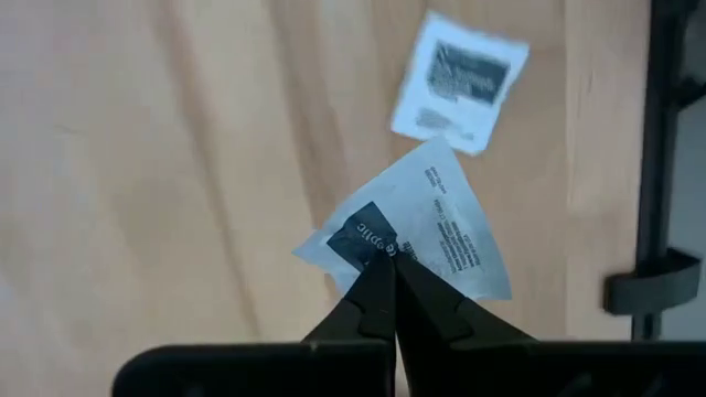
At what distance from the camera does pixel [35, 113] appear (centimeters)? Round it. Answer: 15
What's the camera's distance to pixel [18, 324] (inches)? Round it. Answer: 7
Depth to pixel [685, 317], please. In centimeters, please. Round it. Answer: 21
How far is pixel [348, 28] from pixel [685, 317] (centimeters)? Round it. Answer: 25
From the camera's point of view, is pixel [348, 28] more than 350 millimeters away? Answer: No.
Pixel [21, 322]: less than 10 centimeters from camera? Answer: No.
